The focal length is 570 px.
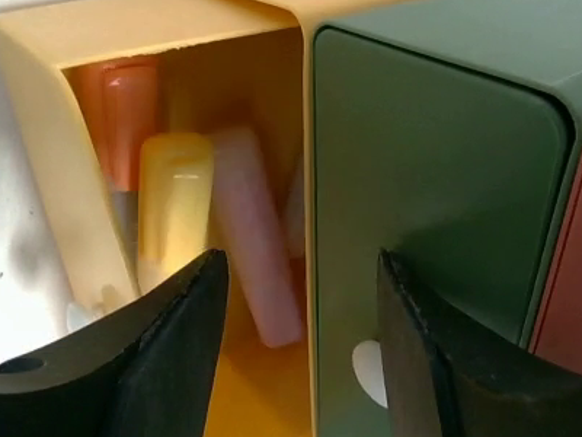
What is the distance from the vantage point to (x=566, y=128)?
0.09 metres

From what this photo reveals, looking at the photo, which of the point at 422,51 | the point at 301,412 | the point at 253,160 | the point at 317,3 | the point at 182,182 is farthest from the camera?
the point at 301,412

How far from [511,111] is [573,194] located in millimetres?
18

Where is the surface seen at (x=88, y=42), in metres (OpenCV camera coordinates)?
(-0.047, -0.041, 0.133)

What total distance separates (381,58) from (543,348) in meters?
0.07

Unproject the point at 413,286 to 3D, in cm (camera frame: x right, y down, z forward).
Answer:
(2.5, 1.4, 11.6)

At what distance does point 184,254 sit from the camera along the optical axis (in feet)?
0.61

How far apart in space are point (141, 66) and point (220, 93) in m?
0.05

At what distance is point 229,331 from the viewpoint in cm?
27.9

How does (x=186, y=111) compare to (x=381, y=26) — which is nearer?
(x=381, y=26)

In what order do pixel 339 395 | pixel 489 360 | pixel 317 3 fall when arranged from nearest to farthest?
pixel 489 360, pixel 317 3, pixel 339 395

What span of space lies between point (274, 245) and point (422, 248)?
11.6cm

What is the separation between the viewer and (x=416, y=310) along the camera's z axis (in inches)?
3.97

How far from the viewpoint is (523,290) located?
0.11m

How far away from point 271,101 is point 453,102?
129 millimetres

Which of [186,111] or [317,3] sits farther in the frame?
[186,111]

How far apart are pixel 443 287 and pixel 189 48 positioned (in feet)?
0.41

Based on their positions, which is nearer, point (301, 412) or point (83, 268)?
point (83, 268)

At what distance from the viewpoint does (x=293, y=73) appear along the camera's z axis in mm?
231

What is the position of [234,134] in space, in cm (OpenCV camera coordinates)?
(-2.1, -3.2, 22.1)

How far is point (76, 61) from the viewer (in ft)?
0.41

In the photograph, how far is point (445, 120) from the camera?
0.374 ft

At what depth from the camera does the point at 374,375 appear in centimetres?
16.4
